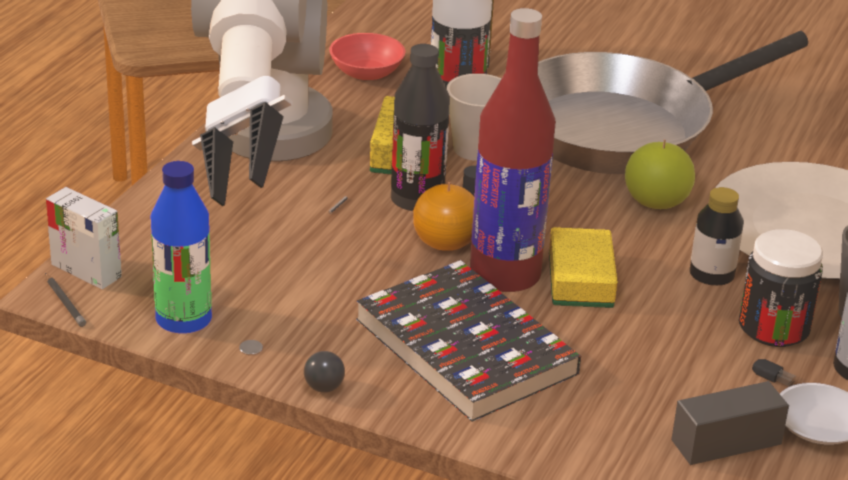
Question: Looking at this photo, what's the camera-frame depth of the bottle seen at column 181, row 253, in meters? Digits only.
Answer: 1.7

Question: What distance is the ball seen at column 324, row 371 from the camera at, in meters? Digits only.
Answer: 1.7

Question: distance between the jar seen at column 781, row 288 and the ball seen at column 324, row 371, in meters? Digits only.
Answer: 0.5

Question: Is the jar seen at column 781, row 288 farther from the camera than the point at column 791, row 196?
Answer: no

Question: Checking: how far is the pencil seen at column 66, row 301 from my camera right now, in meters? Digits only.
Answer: 1.8

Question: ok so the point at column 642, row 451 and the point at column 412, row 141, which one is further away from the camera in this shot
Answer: point at column 412, row 141

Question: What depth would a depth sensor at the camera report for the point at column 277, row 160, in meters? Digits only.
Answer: 2.1

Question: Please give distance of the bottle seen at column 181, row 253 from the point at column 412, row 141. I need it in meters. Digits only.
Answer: 0.3

